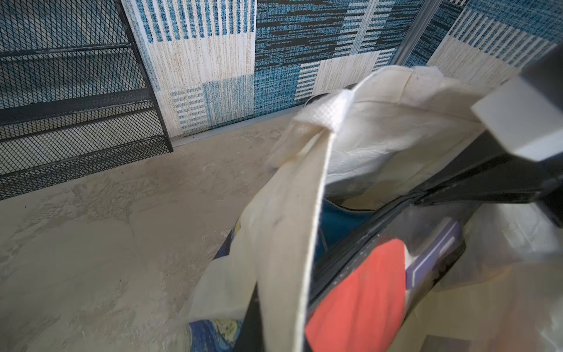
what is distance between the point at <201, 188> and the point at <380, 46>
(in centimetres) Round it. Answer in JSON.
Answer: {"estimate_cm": 68}
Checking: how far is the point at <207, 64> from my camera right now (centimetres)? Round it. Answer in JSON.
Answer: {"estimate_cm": 41}
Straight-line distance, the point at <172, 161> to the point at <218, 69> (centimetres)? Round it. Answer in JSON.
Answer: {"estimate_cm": 21}
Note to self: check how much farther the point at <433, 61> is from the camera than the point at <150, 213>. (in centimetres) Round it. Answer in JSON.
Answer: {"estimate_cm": 28}
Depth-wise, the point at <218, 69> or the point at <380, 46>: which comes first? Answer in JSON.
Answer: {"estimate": "point at <218, 69>"}
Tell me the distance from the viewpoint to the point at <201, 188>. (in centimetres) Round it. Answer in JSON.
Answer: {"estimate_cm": 39}
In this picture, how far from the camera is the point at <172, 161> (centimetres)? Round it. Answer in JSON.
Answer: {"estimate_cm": 42}
